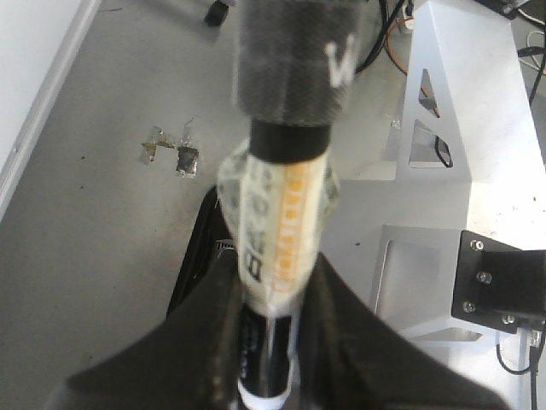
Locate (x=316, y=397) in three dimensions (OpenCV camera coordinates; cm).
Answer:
(0.8, 3.9, 7.9)

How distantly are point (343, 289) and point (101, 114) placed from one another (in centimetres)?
102.4

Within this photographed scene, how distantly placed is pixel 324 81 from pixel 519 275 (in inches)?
12.21

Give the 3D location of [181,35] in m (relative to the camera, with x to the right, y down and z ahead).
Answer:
(-0.244, -0.397, 1.111)

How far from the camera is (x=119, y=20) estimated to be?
1.067m

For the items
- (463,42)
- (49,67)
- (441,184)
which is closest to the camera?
(49,67)

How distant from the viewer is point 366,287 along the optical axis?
1.854ft

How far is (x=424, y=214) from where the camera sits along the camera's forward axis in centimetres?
53.0

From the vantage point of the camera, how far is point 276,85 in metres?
0.067

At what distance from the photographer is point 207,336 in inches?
2.89

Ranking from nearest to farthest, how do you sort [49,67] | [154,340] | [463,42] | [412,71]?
[154,340], [49,67], [463,42], [412,71]

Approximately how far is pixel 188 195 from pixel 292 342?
963 mm

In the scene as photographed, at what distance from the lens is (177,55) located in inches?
43.22

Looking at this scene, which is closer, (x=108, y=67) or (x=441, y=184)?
(x=441, y=184)

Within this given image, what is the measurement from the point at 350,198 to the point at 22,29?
0.485m

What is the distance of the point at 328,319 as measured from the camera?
8.2 cm

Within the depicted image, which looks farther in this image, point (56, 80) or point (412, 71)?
point (412, 71)

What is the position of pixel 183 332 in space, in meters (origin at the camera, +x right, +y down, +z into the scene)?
(-0.016, 0.026, 0.075)

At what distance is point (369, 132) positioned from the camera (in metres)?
1.269

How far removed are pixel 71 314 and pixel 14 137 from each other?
0.705 meters

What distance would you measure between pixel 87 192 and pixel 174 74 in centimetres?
36.8

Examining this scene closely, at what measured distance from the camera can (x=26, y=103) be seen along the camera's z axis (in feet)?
1.058

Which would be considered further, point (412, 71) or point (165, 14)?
point (165, 14)
